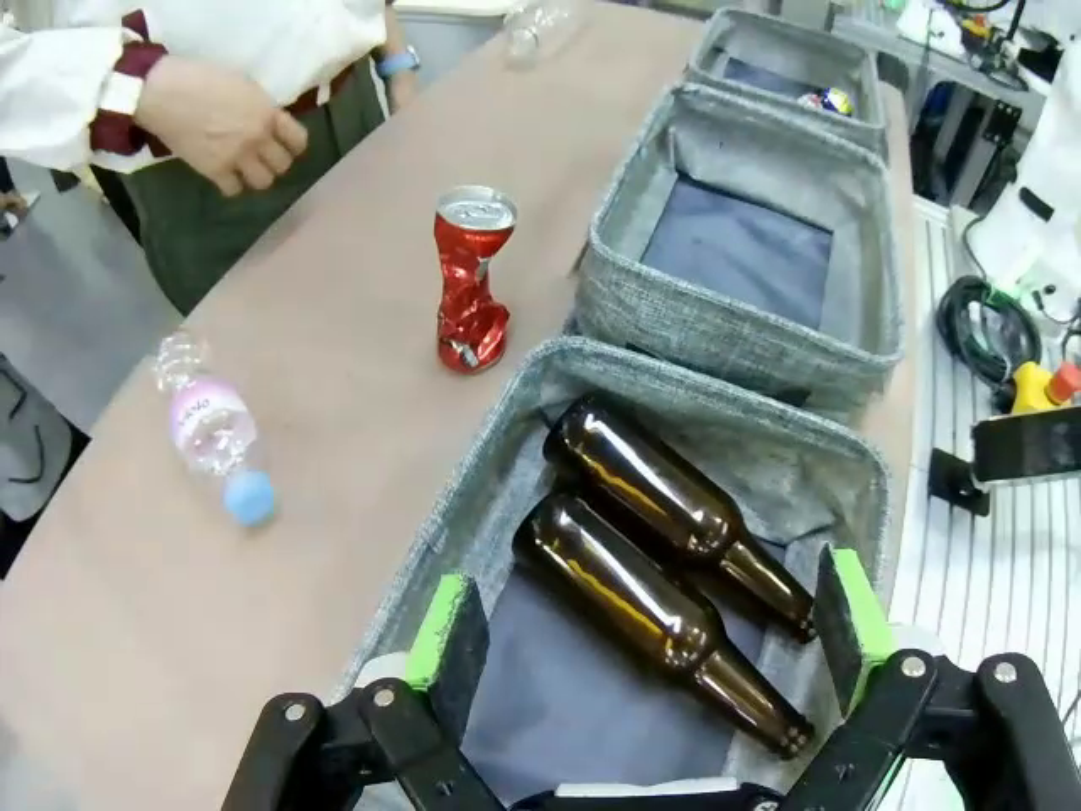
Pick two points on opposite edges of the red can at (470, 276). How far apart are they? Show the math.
Real size ≈ 13.1 cm
Opposite edges: (464, 374), (477, 187)
Size in the image = √((477 - 464)² + (374 - 187)²) = 187 px
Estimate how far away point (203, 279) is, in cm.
61.2
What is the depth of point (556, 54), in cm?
74.0
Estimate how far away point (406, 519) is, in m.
0.381
